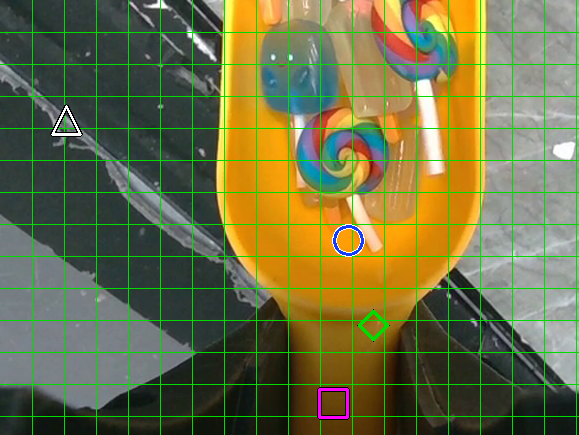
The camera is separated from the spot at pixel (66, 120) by 9.3 inches.
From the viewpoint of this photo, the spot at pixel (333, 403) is 4.4 inches away.
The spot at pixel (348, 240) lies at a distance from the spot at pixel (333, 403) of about 1.4 inches.
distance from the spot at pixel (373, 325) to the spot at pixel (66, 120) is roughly 6.8 inches
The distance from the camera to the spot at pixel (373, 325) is 4.4 inches.
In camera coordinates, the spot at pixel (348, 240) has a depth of 4.9 inches.
